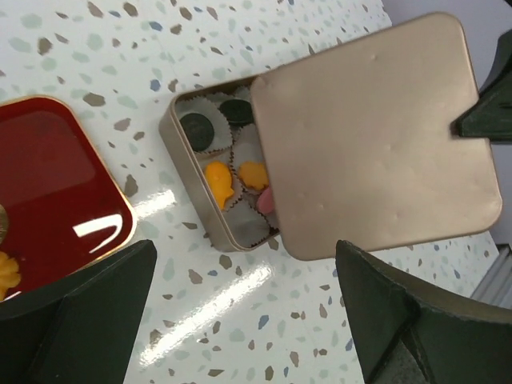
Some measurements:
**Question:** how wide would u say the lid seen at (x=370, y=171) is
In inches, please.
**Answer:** 6.0

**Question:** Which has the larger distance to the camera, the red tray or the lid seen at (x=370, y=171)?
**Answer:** red tray

